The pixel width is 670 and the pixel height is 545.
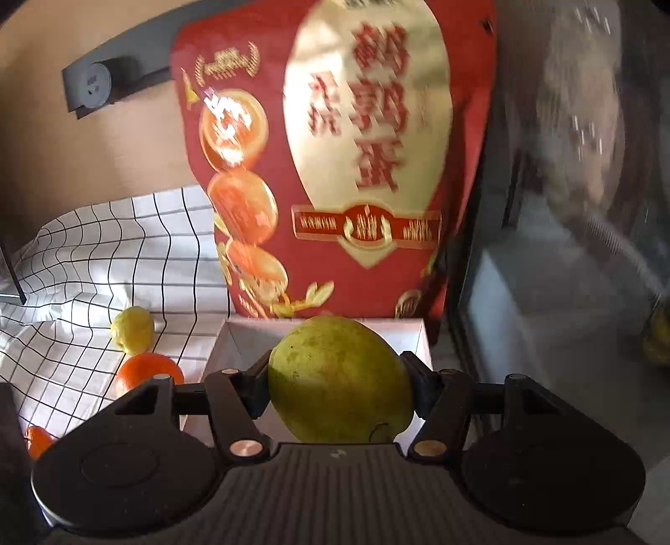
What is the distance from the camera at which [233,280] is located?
1.141 feet

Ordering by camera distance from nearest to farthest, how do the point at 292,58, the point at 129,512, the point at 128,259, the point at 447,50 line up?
the point at 129,512, the point at 447,50, the point at 292,58, the point at 128,259

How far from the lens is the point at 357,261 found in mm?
256

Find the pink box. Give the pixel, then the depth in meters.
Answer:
(235,336), 0.299 meters

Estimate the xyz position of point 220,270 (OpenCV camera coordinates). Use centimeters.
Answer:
(-15.8, -1.6, 39.8)

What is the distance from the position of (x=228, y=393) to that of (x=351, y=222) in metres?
0.181

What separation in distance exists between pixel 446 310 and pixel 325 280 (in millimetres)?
149

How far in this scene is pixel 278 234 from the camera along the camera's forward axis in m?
0.260

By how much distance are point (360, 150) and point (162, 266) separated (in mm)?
320

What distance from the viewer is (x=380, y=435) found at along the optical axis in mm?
95

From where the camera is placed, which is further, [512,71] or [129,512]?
[512,71]

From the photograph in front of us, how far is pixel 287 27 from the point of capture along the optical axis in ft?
0.564

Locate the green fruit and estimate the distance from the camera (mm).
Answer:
[339, 380], 98 mm

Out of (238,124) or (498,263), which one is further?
(498,263)

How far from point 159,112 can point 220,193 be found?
16.7 centimetres

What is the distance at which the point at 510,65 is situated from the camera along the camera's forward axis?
167mm

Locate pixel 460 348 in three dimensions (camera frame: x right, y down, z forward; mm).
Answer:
(126, 68, 301)

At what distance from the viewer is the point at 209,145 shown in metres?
0.238

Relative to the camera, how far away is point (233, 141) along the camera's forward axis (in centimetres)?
22.7
